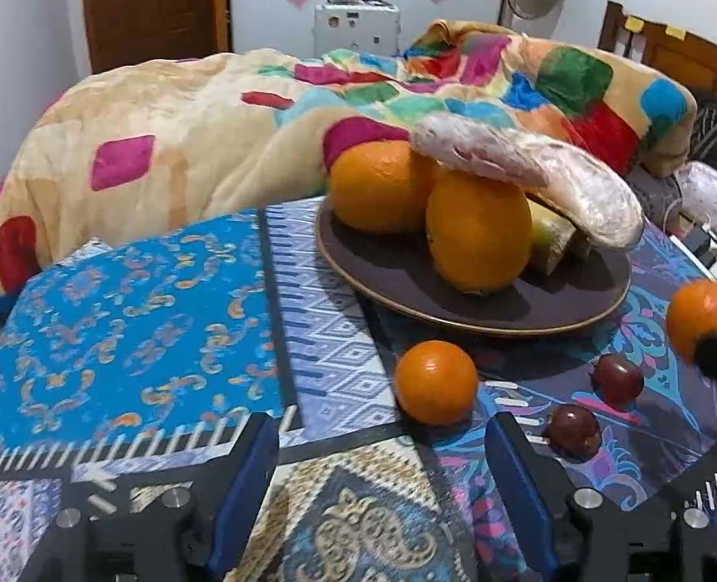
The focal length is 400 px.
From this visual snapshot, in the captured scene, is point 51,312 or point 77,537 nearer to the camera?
point 77,537

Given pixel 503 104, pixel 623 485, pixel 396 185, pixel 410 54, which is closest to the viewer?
pixel 623 485

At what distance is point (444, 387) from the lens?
0.454 feet

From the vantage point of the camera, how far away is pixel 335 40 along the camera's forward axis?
142.5 centimetres

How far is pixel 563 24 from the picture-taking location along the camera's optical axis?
1405 mm

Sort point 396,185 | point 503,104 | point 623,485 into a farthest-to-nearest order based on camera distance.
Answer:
point 503,104
point 396,185
point 623,485

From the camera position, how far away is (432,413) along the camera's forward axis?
0.139 m

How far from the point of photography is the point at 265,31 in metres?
1.599

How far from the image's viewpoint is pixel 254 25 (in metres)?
1.562

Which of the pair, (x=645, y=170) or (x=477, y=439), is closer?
(x=477, y=439)

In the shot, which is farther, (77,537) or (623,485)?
(623,485)

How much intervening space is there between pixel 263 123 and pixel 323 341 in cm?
39.5

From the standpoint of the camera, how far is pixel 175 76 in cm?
65.3

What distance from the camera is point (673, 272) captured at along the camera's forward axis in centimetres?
22.9

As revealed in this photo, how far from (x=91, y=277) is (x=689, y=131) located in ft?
2.993

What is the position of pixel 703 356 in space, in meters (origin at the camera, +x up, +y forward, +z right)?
(-0.020, 0.095, 0.117)

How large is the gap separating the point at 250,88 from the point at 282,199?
32.2 centimetres

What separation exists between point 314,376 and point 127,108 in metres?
0.566

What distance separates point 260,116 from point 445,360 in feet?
1.507

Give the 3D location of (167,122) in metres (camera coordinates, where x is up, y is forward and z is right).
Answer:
(0.236, 0.470, -0.266)

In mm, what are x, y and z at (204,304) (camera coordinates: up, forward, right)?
(-6, 207, -85)

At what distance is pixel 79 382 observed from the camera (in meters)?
0.166

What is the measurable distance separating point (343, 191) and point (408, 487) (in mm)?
151
